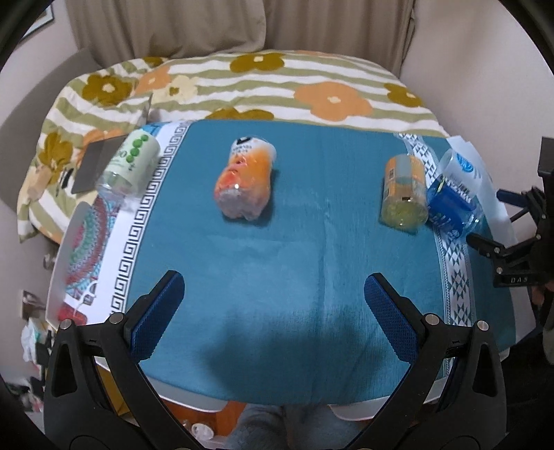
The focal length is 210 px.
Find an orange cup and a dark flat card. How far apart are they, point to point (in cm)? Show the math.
Orange cup: pixel (244, 183), depth ~ 20.6 cm
Dark flat card: pixel (95, 164), depth ~ 54.1 cm
Gap across the image ~ 62.6 cm
Depth gap = 54.1 - 20.6 = 33.5 cm
Total distance = sqrt(gap across the image**2 + depth gap**2) = sqrt(62.6**2 + 33.5**2) = 71.0 cm
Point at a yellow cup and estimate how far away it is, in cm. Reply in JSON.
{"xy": [403, 192], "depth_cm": 20.5}
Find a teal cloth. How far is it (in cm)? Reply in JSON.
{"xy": [277, 260], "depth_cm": 22.5}
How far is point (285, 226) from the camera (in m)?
0.24
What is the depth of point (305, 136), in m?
0.32
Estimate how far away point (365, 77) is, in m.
0.81
